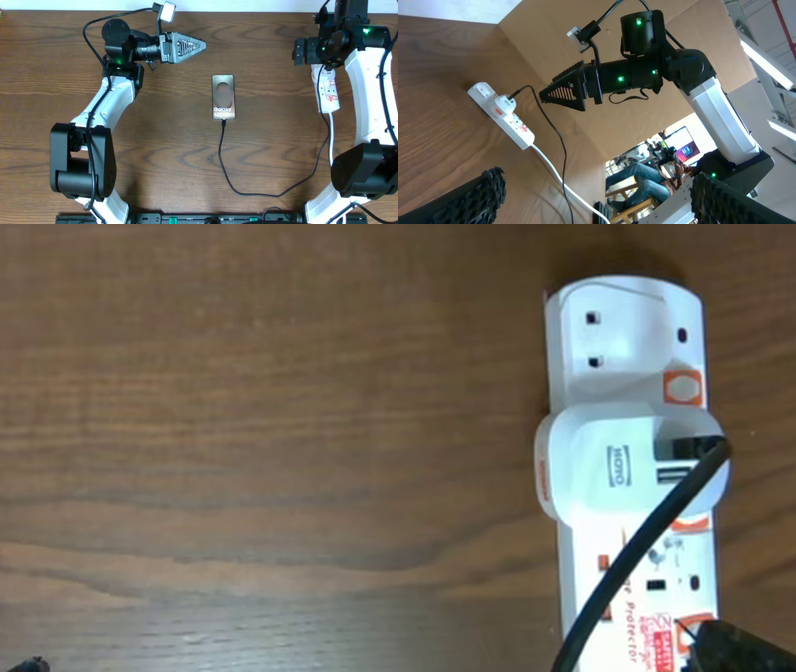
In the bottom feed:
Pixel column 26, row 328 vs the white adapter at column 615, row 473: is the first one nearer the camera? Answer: no
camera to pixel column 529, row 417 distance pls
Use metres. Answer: 0.302 metres
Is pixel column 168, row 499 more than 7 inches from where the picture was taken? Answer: yes
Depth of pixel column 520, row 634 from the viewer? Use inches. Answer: 11.8 inches
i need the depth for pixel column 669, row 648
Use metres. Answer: 0.273 metres
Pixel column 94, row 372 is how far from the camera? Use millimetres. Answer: 292 millimetres
